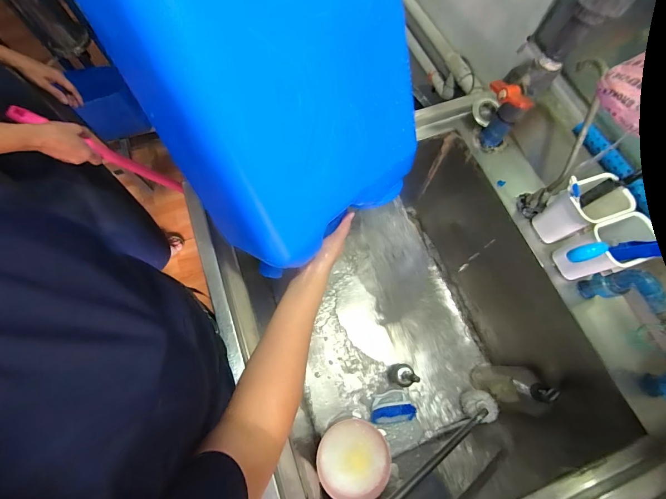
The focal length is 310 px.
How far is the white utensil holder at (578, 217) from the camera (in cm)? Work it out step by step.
Opposite edges: (532, 228), (628, 189)
Real size across the line of sight ≈ 17.6 cm
Size in pixels = sqrt((628 - 532)^2 + (228 - 189)^2) = 104 px
Distance from the camera = focal length * real size / size in pixels = 310 * 17.6 / 104 = 52.5 cm
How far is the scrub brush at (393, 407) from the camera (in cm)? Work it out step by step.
Opposite edges: (370, 411), (417, 411)
Real size across the line of sight ≈ 12.0 cm
Size in pixels = 417 - 370 = 47 px
Distance from the camera = focal length * real size / size in pixels = 310 * 12.0 / 47 = 79.1 cm
